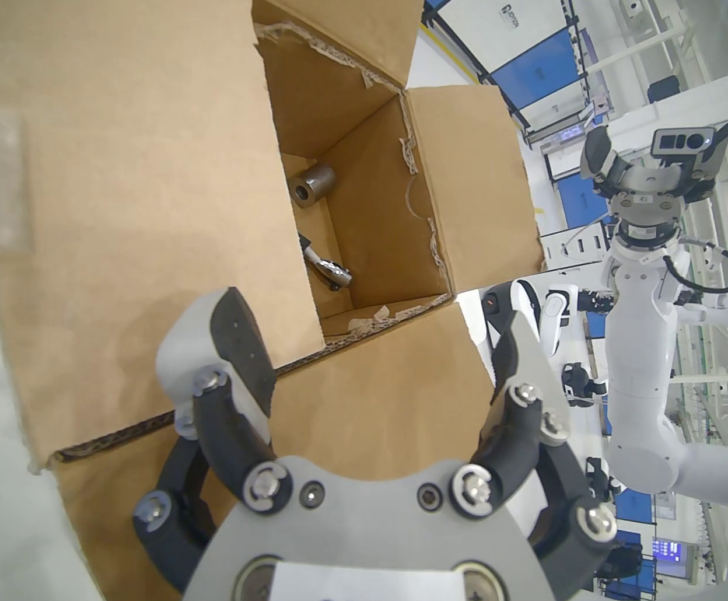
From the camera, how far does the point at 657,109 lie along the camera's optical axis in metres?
3.69

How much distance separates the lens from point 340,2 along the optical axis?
0.20m

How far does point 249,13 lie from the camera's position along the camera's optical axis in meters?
0.16

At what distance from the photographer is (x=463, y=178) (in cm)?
29.7

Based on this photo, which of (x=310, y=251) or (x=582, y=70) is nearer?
(x=310, y=251)

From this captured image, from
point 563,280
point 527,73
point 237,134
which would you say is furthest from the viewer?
point 527,73

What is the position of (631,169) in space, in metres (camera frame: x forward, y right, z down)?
(0.303, 0.315, -0.155)

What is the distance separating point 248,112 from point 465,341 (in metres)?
0.25

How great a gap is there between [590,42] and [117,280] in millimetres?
6357

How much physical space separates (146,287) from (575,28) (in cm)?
433.5

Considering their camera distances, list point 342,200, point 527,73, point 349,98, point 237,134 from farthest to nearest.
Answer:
point 527,73 > point 342,200 > point 349,98 > point 237,134

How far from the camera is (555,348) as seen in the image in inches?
79.78

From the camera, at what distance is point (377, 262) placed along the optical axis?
1.160 feet

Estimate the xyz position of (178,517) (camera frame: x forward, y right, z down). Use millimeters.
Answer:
(64, -45, 52)

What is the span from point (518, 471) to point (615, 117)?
6603 millimetres

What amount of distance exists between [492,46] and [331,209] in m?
3.68

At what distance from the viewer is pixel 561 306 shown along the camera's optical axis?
6.398 ft

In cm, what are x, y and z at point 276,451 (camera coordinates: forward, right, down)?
(12.3, -3.9, 6.8)

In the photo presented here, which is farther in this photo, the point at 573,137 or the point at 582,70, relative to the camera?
the point at 573,137

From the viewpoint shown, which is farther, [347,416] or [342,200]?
[342,200]

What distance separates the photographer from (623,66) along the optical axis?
12.674 feet

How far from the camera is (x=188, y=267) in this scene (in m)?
0.12

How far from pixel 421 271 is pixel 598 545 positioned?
0.27m
